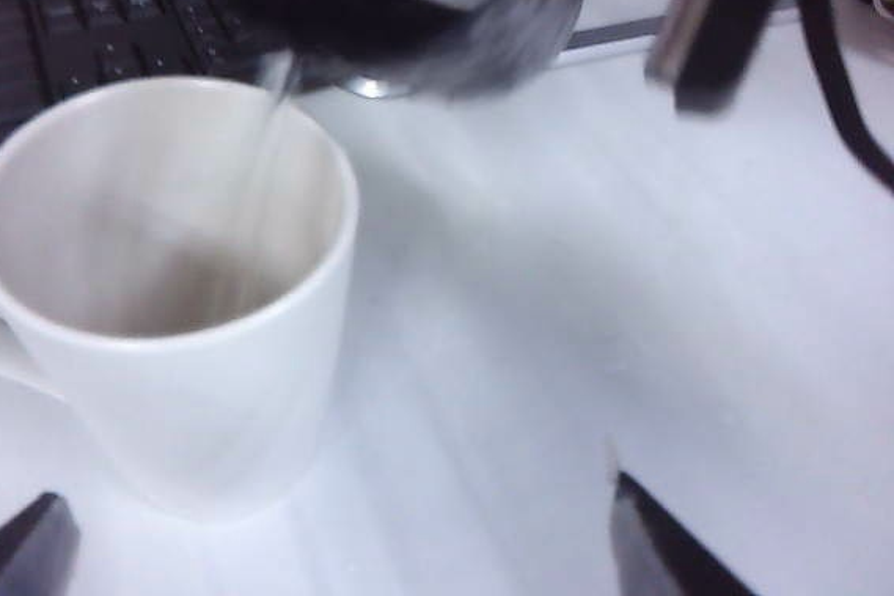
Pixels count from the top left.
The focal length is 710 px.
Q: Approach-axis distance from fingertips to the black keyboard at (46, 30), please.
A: 27.4 centimeters
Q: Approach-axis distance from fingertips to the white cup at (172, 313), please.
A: 12.5 centimeters
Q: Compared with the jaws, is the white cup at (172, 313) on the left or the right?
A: left
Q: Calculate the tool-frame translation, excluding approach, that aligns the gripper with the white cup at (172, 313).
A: 6.8 centimeters left / 6.1 centimeters down
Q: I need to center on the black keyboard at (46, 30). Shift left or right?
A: left
